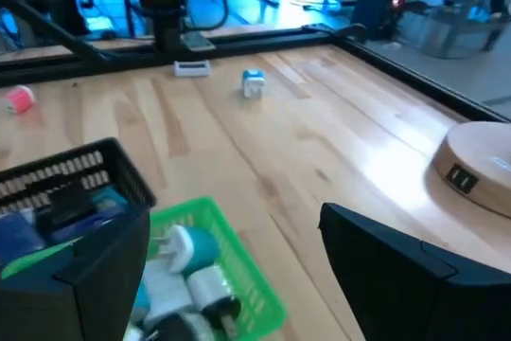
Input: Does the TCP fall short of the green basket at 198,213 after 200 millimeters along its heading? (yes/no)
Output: no
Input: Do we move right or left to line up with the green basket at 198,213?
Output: left
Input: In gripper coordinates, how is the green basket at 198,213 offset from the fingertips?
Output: left 22 millimeters, then down 67 millimeters, then forward 126 millimeters
